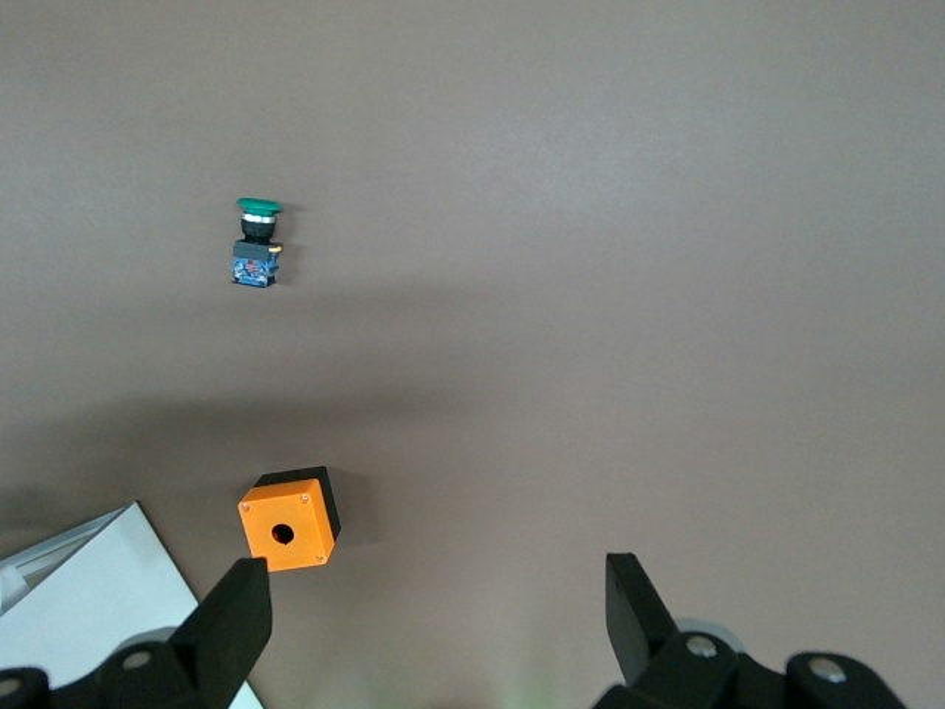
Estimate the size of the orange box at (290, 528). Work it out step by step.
Physical size ≈ 9.5 cm
Opposite edges: (282, 473), (296, 568)
Apparent size = √((296 − 282)² + (568 − 473)²) = 96 px
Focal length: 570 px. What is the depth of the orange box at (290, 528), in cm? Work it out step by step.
Depth = focal length × physical size ÷ apparent size = 570 × 9.5 ÷ 96 = 56.4 cm
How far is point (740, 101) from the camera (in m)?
0.515
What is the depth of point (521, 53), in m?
0.508
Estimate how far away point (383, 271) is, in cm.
55.5
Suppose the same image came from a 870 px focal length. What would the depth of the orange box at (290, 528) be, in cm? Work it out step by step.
Depth = focal length × physical size ÷ apparent size = 870 × 9.5 ÷ 96 = 86.1 cm
